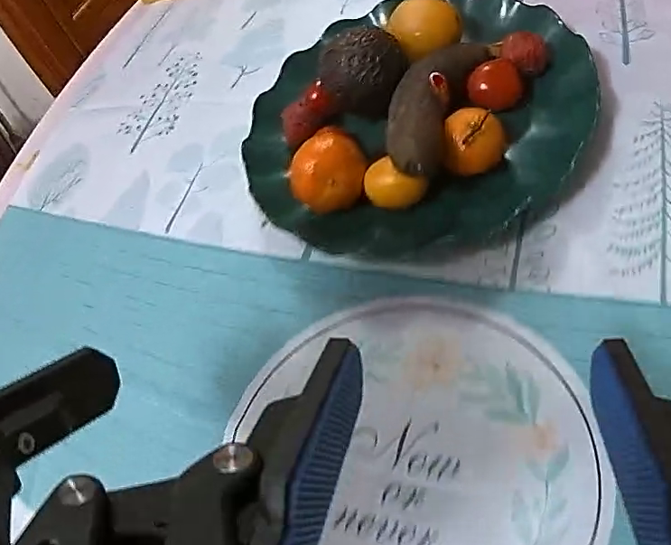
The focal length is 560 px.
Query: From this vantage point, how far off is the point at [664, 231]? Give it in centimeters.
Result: 25.9 cm
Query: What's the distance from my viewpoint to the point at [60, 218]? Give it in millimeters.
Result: 475 mm
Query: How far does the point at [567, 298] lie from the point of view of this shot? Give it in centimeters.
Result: 26.5 cm
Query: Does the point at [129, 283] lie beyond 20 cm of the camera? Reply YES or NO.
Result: YES
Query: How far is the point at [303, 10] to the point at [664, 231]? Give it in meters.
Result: 0.395 m
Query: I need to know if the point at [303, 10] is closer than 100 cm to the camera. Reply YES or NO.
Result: YES
